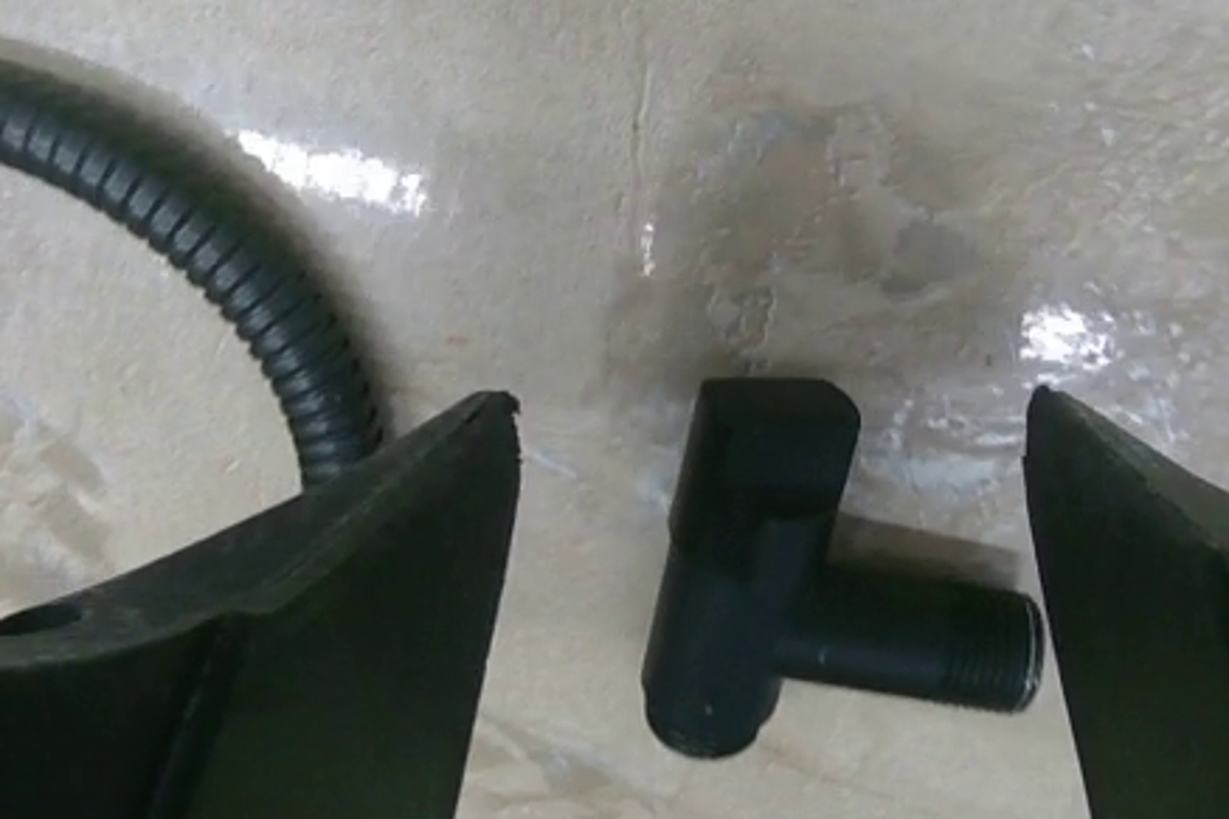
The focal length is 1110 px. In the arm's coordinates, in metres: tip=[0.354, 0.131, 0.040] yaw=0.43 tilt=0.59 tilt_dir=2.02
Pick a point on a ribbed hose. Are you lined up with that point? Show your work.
Ribbed hose: pixel (15, 116)
Where the gripper would land: (773, 340)
Gap right in the image ≈ -0.110 m
Gap up in the image ≈ 0.038 m
Image right, in the arm's axes = (cos(yaw), sin(yaw)) = (cos(0.43), sin(0.43)) = (0.909, 0.417)
Image up, in the arm's axes = (-sin(yaw), cos(yaw)) = (-0.417, 0.909)
Move = gap right × image right + gap up × image up = -0.110 × (0.909, 0.417) + 0.038 × (-0.417, 0.909) = (-0.116, -0.011) m
Goal = tip + move = (0.354, 0.131) + (-0.116, -0.011) = (0.238, 0.120) m
Length of the move = √((-0.116)² + (-0.011)²) = 0.117 m
Lined up (within 0.02 m)? 0.117 ≥ 0.02, so no
